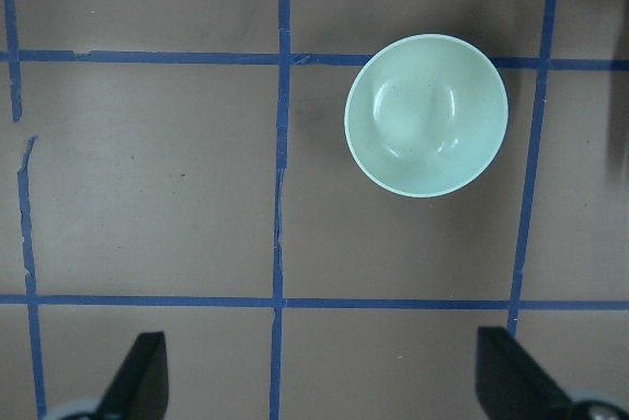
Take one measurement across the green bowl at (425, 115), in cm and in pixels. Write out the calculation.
True size ≈ 13.4 cm
Edge pixels: (367, 174), (485, 57)
Apparent size = √((485 - 367)² + (174 - 57)²) = 166 px
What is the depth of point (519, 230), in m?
0.498
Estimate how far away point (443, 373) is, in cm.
52.7
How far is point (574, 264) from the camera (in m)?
0.505
